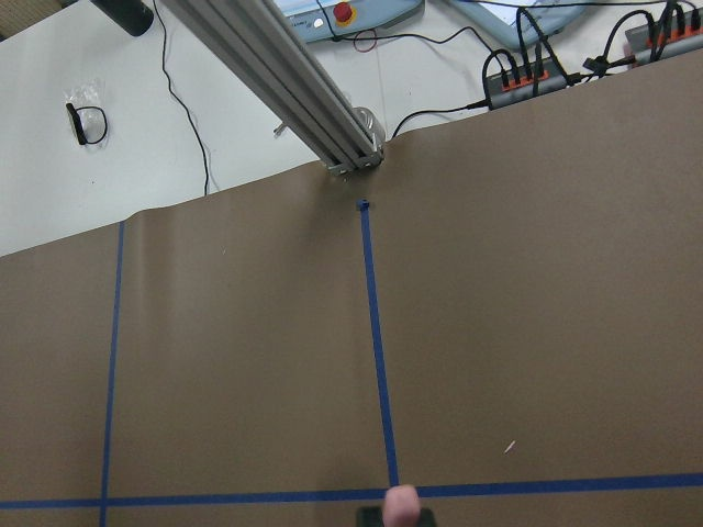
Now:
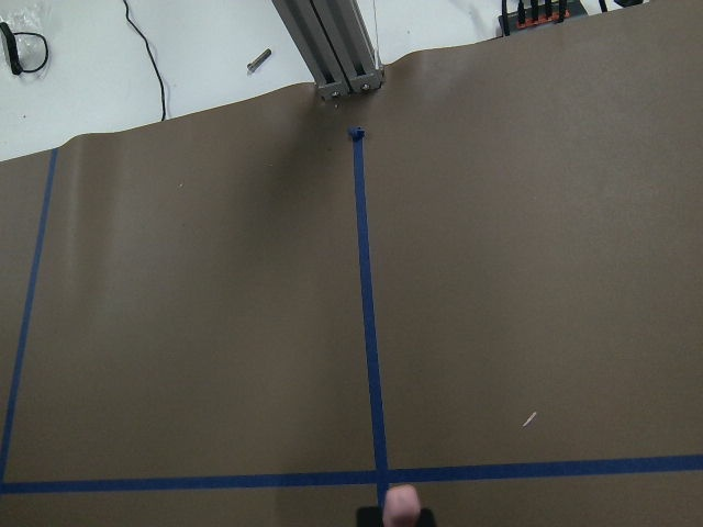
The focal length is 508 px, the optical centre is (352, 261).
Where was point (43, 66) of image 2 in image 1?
[104, 136]
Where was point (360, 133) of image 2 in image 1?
[366, 205]
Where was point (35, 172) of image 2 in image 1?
[108, 242]
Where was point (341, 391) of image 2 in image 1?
[360, 424]
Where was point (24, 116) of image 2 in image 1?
[92, 183]
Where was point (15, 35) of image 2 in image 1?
[79, 110]
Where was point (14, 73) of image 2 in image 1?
[81, 143]
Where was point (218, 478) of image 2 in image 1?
[269, 494]
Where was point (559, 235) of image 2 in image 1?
[531, 291]
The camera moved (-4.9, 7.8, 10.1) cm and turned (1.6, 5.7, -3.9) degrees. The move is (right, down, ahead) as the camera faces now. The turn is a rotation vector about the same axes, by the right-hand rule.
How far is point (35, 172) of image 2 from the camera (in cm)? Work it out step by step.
In image 1: (108, 242)
Lens distortion: small
With the camera's turn undone = (108, 242) rotated by (-1.6, -5.7, 3.9) degrees = (44, 236)
Shift in y = 236 − 172 = 64 px
Pixels from centre = 236 − 261 = -25 px
Depth = (focal length × move down − pixels from centre × move ahead) / shift = (508 × 7.8 − (-25) × 10.1) / 64 = (3962.4 − (-252.5)) / 64 = 4214.9 / 64 = 65.9 cm
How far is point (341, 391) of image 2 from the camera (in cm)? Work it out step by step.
In image 1: (360, 424)
Lens distortion: small
With the camera's turn undone = (360, 424) rotated by (-1.6, -5.7, 3.9) degrees = (297, 439)
Shift in y = 439 − 391 = 48 px
Pixels from centre = 439 − 261 = 178 px
Depth = (focal length × move down − pixels from centre × move ahead) / shift = (508 × 7.8 − 178 × 10.1) / 48 = (3962.4 − 1797.8) / 48 = 2164.6 / 48 = 45.1 cm
